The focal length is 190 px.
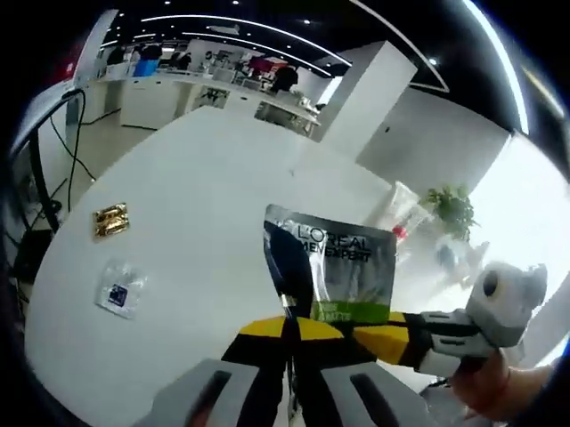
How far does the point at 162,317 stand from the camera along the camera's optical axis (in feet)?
0.497

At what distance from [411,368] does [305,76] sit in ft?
20.231

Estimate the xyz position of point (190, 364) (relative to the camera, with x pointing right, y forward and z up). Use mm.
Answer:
(-103, 133, -133)

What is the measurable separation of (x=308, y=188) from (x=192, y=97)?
3.136 m

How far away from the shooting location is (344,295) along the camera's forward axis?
0.130 metres

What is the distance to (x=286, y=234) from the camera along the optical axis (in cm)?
12.9

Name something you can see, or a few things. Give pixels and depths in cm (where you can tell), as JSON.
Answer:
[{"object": "small green plant", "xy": [450, 209], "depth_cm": 74.5}, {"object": "gold packet", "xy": [111, 220]}, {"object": "white table", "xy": [205, 178], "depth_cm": 34.1}, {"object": "blue label", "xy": [120, 289]}]

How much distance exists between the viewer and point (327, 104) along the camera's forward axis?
2.455 m

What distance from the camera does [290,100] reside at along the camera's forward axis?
2.689 meters

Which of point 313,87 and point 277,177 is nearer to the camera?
point 277,177

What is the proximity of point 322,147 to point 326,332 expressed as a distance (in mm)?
1068

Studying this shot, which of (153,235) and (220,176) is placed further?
(220,176)

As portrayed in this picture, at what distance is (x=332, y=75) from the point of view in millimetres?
4105

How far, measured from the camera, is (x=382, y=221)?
0.228 metres

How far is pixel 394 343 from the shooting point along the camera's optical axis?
10.1 centimetres

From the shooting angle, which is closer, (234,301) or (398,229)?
(234,301)

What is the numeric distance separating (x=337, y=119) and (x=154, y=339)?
2.798 meters

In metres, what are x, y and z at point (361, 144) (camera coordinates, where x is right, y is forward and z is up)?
(1.049, 2.546, 1.342)
